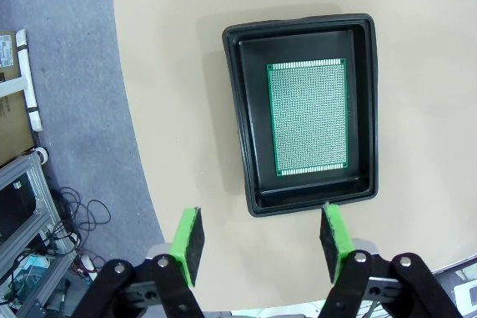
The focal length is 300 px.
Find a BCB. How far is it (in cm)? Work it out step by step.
Position in the image: (309, 118)
Endpoints: (306, 61), (315, 171)
Size in the image = sqrt((315 - 306)^2 + (171 - 61)^2) = 110 px
Actual size ≈ 11.7 cm
Depth = focal length * actual size / size in the image = 300 * 11.7 / 110 = 31.9 cm
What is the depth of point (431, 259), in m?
0.380
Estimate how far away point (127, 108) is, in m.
1.152
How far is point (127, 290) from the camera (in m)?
0.101
